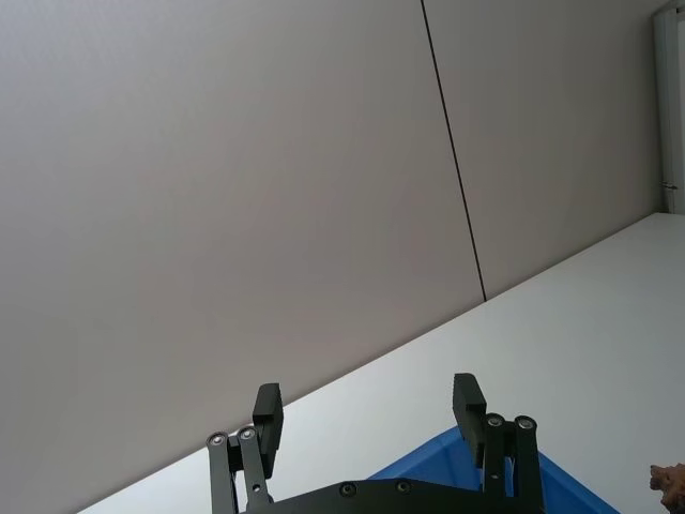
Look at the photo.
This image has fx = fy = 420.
Check which of the box at (428, 470) and the surface at (583, 372) is farther from the camera. Answer: The surface at (583, 372).
Check which of the surface at (507, 110) and the surface at (412, 434) is farther from the camera. Answer: The surface at (507, 110).
Check which of the surface at (275, 369) and the surface at (1, 359) is farther from the camera. Answer: The surface at (275, 369).
Check which of the surface at (578, 163) and the surface at (35, 233) is farther from the camera. Answer: The surface at (578, 163).
